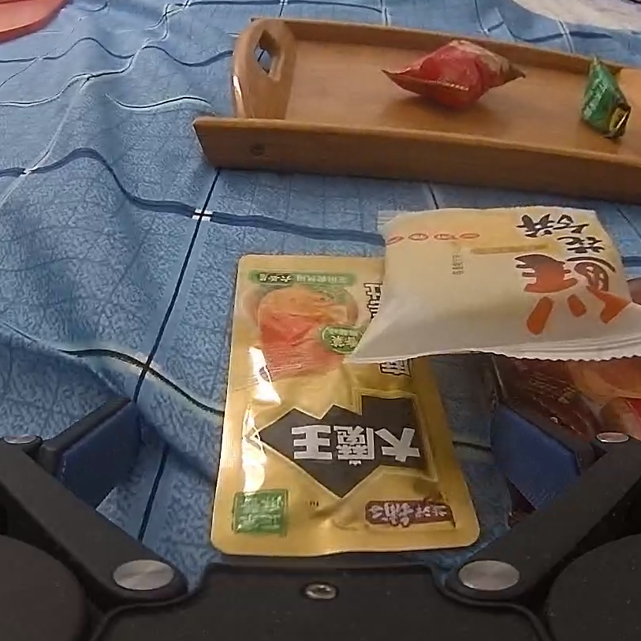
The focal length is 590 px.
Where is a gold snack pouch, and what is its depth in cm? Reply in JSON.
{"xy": [338, 453], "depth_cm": 15.0}
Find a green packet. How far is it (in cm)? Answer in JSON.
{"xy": [605, 108], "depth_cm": 35.9}
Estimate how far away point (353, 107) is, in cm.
36.7
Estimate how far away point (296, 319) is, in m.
0.20
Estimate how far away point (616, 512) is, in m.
0.07
